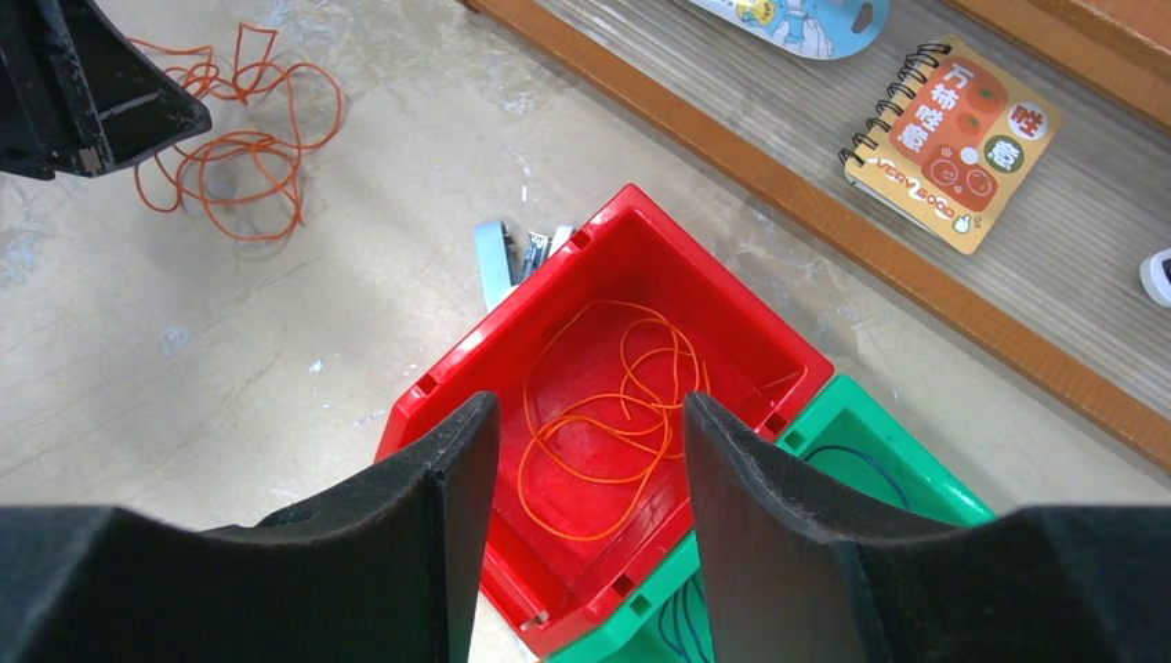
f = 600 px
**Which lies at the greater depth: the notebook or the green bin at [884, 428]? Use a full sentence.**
Of the two, the notebook and the green bin at [884, 428], the farther is the notebook.

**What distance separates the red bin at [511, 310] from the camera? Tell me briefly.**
The depth of the red bin at [511, 310] is 254 millimetres.

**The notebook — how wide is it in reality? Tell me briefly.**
Edge to edge, the notebook spans 83 millimetres.

